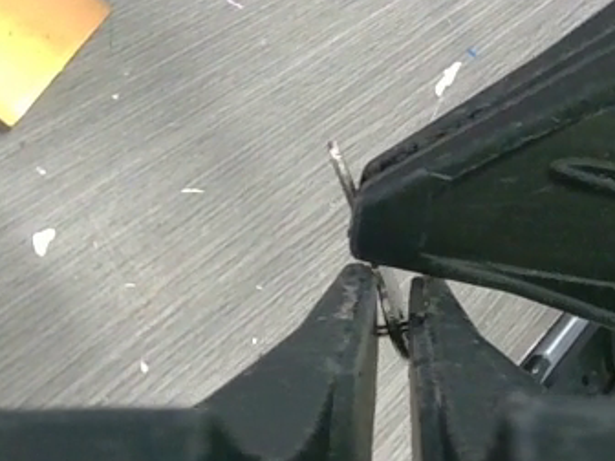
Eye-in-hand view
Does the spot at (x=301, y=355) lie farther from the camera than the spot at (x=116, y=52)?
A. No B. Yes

A. No

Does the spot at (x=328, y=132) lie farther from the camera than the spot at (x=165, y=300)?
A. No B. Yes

B. Yes

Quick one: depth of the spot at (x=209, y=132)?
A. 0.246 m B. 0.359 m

B. 0.359 m

